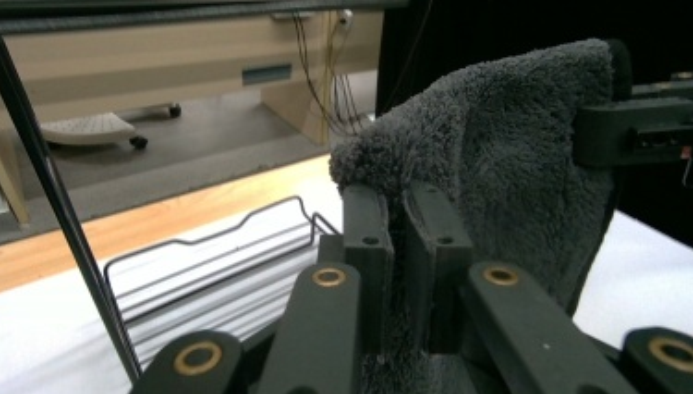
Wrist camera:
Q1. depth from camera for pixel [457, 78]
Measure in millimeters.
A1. Approximately 139 mm.

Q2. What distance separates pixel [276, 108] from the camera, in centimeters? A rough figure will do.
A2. Maybe 212 cm.

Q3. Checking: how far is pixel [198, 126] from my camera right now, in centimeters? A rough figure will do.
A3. Depth: 193 cm.

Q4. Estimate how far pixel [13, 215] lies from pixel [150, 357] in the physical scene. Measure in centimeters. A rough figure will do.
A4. Around 129 cm.

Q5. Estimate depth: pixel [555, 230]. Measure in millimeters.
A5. That's 163 mm.

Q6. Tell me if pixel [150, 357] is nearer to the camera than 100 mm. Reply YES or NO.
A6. NO

